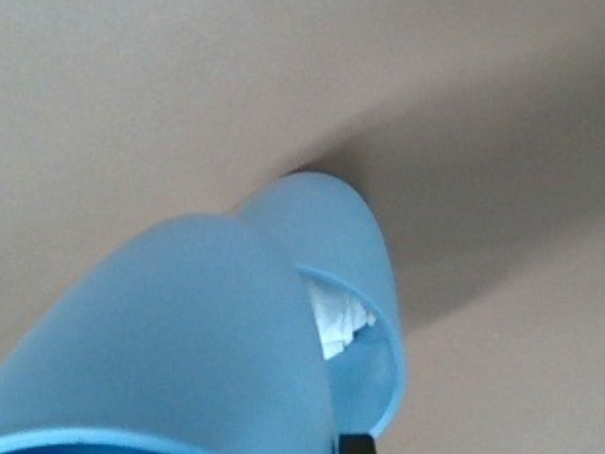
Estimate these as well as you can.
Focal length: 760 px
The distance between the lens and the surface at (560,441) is thirty-seven centimetres.
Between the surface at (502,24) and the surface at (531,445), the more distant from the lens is the surface at (531,445).
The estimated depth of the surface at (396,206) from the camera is thirty-three centimetres.
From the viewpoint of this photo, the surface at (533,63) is twenty-nine centimetres away.
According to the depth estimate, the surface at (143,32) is thirty-one centimetres from the camera.
